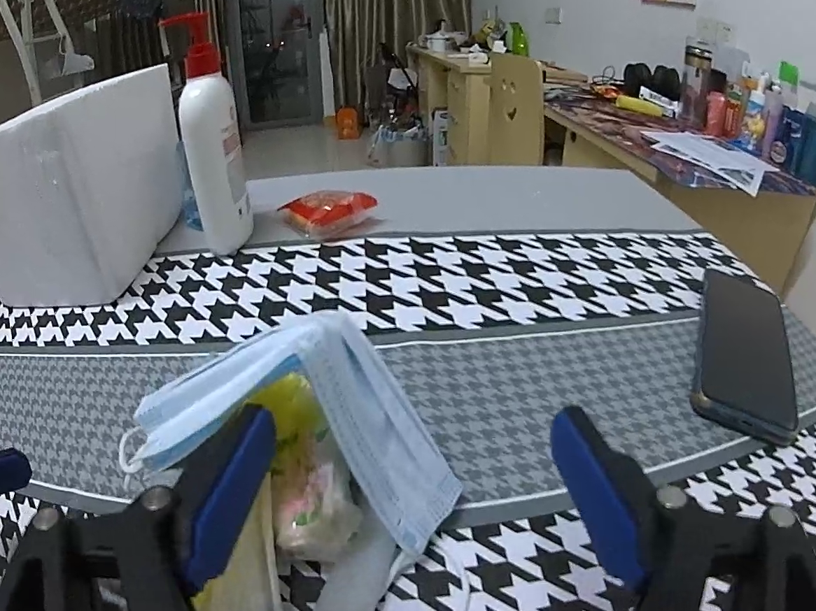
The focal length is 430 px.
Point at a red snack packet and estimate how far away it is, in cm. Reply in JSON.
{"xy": [320, 215], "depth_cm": 33.9}
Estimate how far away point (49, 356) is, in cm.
22.8
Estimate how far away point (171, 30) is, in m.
2.47
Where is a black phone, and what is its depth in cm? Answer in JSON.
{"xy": [744, 389], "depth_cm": 18.9}
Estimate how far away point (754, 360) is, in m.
0.20
